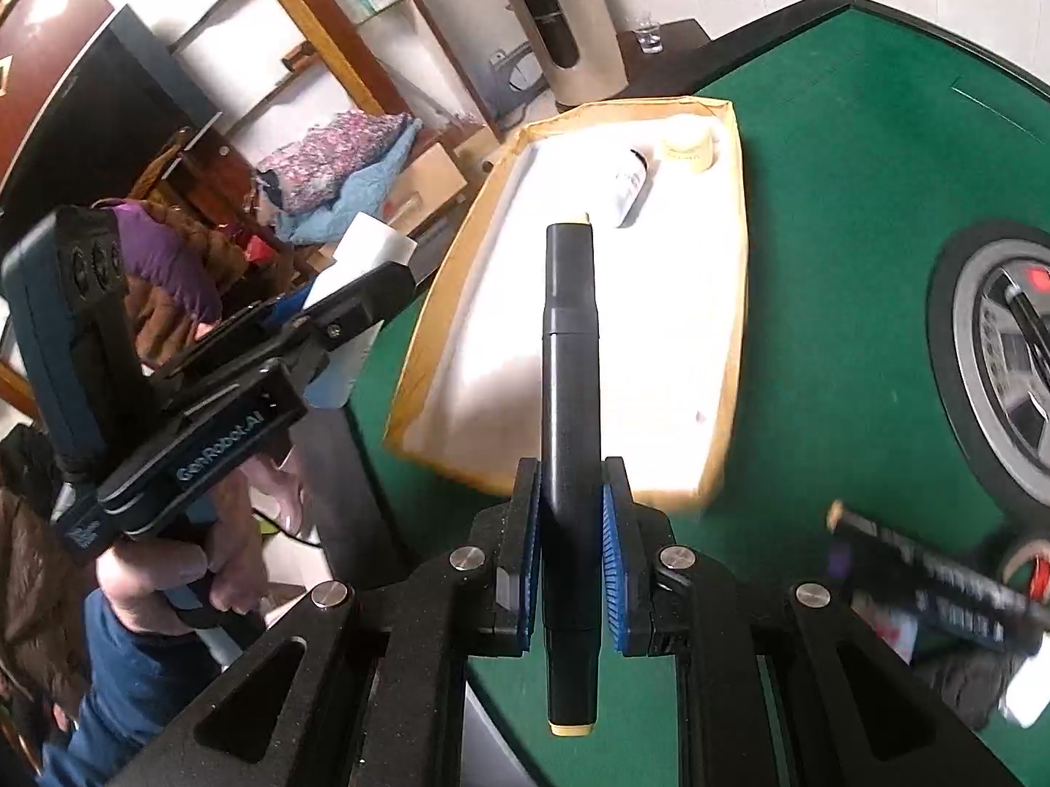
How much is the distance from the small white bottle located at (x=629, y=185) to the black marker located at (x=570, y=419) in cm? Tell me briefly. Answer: Straight line: 20.3cm.
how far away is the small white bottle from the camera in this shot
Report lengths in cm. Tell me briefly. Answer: It's about 26.3cm away.
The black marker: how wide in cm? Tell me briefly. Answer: About 1.4cm across.
